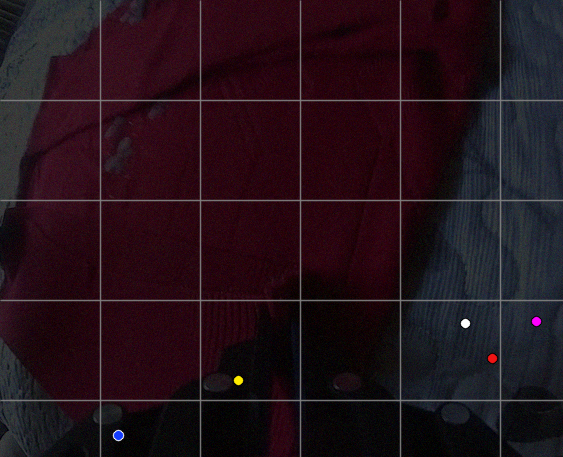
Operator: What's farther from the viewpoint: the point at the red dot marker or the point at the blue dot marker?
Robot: the point at the red dot marker
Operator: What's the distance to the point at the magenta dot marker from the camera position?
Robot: about 9.1 cm
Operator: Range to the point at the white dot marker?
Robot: about 10.5 cm
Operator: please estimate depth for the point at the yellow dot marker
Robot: about 8.3 cm
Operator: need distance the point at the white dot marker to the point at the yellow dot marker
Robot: about 7.8 cm
